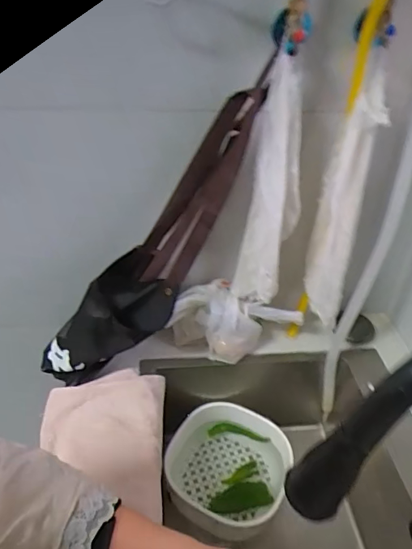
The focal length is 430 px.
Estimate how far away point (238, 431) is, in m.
0.77
